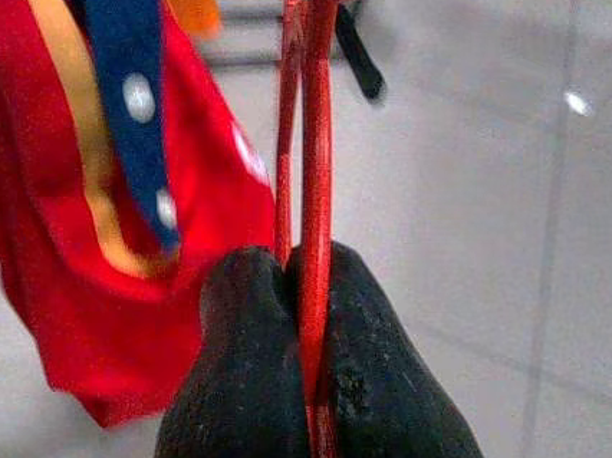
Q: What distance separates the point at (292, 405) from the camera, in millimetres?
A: Maybe 61 mm.
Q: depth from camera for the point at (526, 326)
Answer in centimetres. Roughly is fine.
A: Approximately 92 cm.
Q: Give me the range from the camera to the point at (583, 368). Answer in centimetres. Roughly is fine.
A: I'd say 90 cm.
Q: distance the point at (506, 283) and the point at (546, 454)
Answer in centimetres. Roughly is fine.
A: Straight line: 26 cm.
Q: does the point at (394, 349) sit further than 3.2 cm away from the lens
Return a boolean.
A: true
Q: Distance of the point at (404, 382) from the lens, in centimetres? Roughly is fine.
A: 6 cm from the camera.
